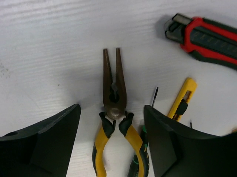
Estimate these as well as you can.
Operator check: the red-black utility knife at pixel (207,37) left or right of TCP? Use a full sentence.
To bring the tool in line with the red-black utility knife at pixel (207,37), nudge it right.
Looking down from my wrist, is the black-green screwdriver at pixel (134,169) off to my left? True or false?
false
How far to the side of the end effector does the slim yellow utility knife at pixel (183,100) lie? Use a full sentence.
Relative to the jaws, the side-to-side position of the slim yellow utility knife at pixel (183,100) is 7.5 cm to the right.
